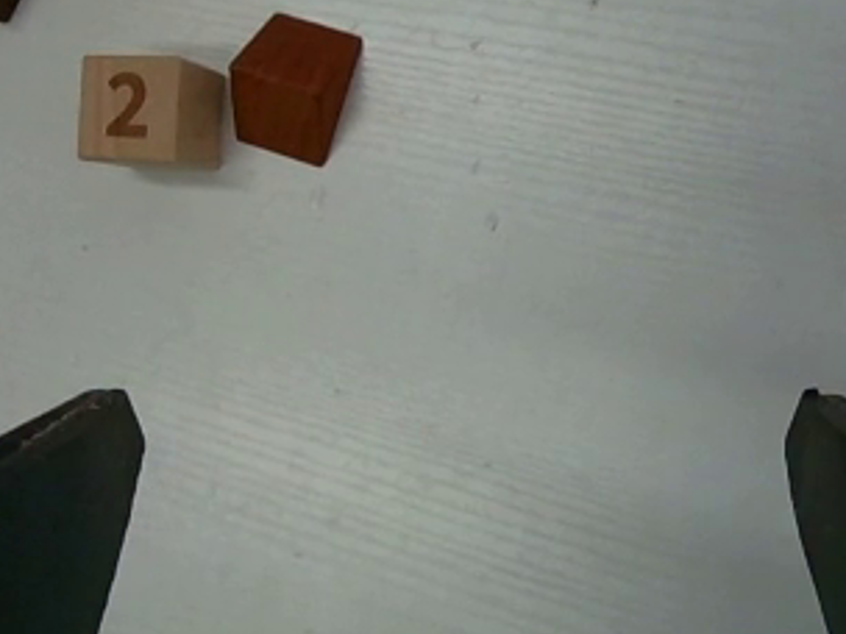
Test: the numbered cube located at (151, 107) width greater than 0.06 metres? Return a boolean.
False

Depth to the numbered cube located at (151, 107), please. Measure in m.
0.302

